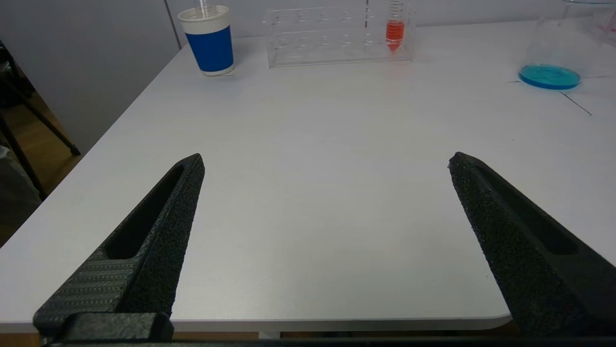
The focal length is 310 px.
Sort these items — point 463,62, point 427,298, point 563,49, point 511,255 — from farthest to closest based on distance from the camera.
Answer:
point 463,62 > point 563,49 > point 427,298 > point 511,255

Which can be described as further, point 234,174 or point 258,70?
point 258,70

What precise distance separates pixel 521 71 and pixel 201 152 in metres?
0.437

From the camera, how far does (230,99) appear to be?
0.451m

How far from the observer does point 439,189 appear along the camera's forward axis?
284 mm

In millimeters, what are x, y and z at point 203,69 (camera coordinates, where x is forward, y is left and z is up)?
(516, 168, 170)

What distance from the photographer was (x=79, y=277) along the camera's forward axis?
0.068 metres

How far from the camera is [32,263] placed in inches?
10.13

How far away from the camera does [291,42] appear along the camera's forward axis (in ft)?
1.766

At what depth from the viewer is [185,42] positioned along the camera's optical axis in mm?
727

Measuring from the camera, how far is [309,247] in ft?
0.815

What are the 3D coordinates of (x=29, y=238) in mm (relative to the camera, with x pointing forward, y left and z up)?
(279, 250, -61)

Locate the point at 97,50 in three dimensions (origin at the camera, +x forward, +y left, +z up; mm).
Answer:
(750, 506, 293)

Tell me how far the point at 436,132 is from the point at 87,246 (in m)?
0.364

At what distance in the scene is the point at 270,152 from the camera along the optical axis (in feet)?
1.140

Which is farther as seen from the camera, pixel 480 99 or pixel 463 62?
pixel 463 62

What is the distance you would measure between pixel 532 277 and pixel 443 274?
16.0 cm

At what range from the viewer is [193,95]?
0.472 m

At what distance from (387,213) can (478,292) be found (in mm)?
87

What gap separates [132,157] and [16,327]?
0.188 m

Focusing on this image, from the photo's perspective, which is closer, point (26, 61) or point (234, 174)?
point (234, 174)

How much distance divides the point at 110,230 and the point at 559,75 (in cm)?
55.3

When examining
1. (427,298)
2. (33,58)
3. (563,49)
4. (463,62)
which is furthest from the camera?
(33,58)
